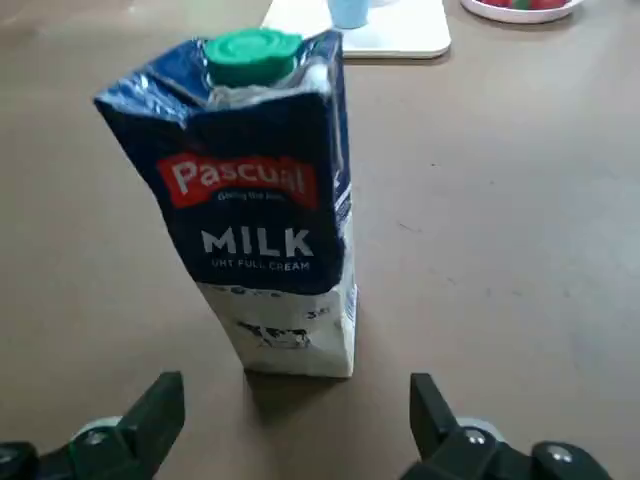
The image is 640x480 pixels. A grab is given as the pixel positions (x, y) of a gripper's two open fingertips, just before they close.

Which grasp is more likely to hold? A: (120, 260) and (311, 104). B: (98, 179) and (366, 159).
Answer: B

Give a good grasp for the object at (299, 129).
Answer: [[119, 170], [357, 114]]

